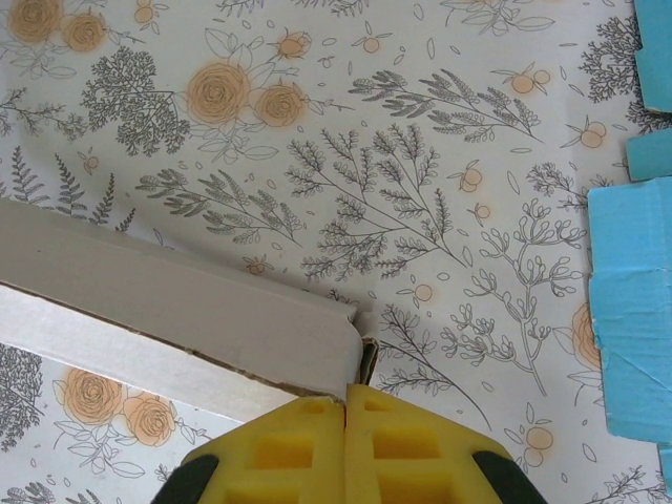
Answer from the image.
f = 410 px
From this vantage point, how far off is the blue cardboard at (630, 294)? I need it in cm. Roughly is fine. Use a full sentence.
The blue cardboard at (630, 294) has a depth from the camera of 20 centimetres.
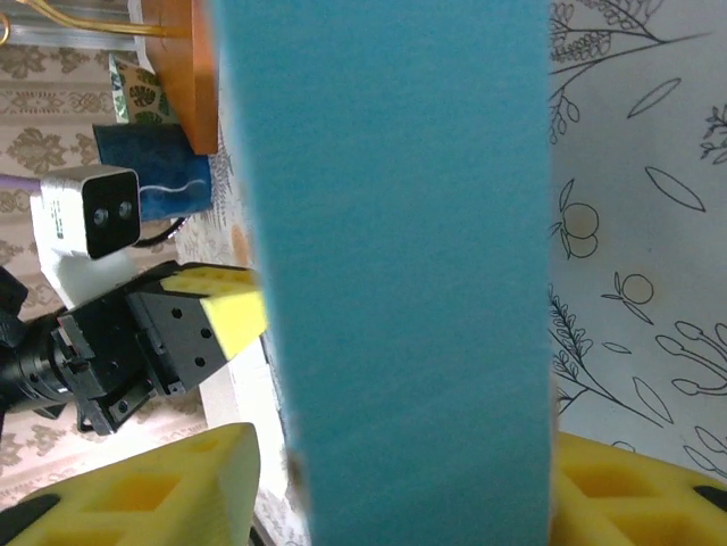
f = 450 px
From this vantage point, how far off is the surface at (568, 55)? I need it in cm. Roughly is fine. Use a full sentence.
The surface at (568, 55) has a depth from the camera of 10 centimetres.
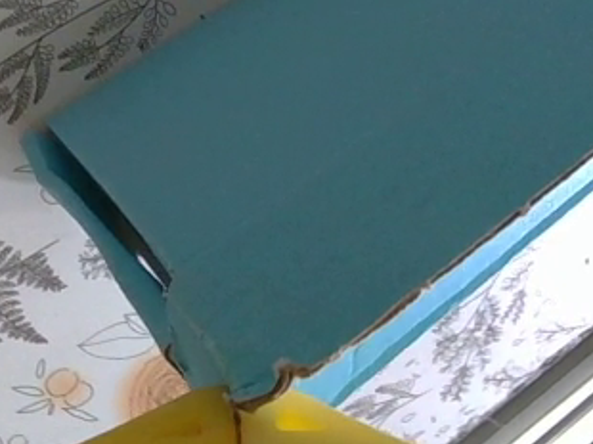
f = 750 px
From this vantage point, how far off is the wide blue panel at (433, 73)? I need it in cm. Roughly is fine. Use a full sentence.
The wide blue panel at (433, 73) has a depth from the camera of 12 centimetres.
